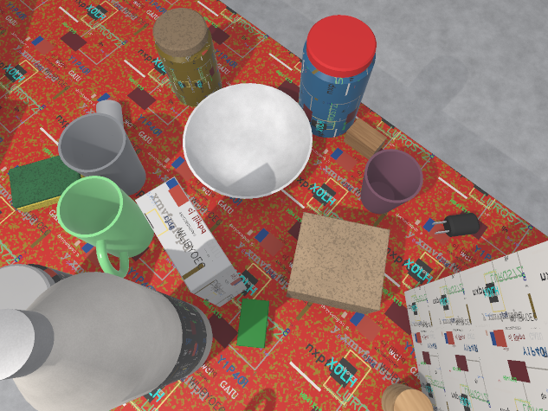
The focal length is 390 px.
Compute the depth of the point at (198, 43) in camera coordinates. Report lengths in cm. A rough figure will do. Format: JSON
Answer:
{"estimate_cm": 46}
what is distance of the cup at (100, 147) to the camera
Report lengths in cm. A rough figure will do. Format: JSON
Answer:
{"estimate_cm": 50}
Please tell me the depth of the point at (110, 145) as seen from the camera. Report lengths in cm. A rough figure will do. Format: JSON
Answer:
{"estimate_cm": 50}
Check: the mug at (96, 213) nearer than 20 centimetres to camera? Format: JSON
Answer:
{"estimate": false}
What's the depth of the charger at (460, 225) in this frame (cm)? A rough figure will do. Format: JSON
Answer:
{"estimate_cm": 49}
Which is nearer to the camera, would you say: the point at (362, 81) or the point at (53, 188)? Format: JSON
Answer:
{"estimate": "point at (362, 81)"}
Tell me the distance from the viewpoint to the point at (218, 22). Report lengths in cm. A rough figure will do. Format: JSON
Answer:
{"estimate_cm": 62}
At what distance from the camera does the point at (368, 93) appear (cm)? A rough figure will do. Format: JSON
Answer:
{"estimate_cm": 154}
